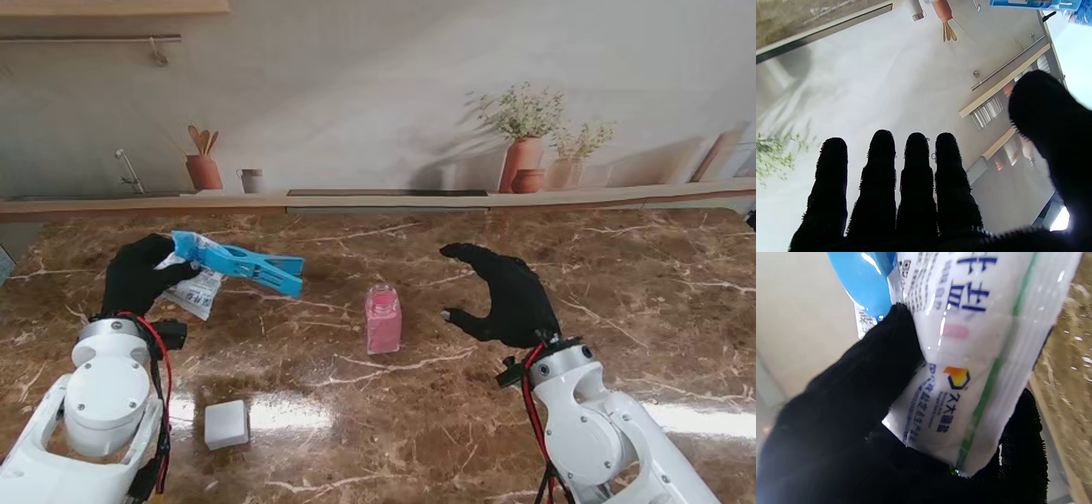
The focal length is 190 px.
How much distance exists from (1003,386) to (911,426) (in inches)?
1.57

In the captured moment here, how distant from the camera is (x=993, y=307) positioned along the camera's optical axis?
0.063 m

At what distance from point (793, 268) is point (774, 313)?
128mm

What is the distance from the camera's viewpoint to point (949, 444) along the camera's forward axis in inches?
3.20

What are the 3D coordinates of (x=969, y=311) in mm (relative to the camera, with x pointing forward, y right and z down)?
(65, 15, -22)

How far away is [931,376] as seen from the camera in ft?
0.245

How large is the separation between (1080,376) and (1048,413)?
17.7 centimetres

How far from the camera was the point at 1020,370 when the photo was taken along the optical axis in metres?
0.071

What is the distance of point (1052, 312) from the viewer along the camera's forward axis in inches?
2.50

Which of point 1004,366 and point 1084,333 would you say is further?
point 1084,333

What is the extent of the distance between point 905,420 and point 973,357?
0.039m

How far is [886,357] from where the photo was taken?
0.074m

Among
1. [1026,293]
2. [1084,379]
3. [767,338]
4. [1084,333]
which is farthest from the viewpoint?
[767,338]

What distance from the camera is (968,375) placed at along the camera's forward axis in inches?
2.82

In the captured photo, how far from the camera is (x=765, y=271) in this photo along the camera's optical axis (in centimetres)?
47.5

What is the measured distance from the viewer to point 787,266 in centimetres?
47.9

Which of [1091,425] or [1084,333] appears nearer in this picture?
[1084,333]

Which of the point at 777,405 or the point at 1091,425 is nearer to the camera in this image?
the point at 1091,425

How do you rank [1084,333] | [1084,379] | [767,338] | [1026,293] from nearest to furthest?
[1026,293] < [1084,333] < [1084,379] < [767,338]

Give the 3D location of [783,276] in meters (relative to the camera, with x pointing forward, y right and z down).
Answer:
(0.480, -0.372, -0.268)

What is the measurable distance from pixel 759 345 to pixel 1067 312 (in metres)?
0.679

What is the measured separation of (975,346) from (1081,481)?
22.30 inches

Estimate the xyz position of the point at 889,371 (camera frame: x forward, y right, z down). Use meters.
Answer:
(0.075, -0.014, -0.003)
